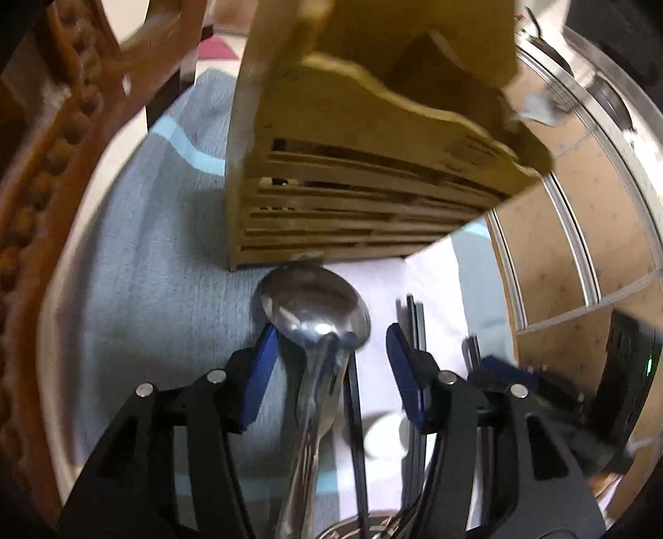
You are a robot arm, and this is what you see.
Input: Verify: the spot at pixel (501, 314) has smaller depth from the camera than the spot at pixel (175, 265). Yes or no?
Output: no
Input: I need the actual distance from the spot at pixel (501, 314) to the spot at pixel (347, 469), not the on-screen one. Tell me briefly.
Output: About 0.204 m apart.
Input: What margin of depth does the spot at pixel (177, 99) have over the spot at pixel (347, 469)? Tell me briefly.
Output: 0.022 m farther.
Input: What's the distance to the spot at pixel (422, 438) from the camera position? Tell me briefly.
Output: It's roughly 0.128 m from the lens.
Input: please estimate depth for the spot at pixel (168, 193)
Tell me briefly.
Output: Roughly 0.131 m.
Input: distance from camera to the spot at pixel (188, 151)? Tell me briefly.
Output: 0.145 m or so.
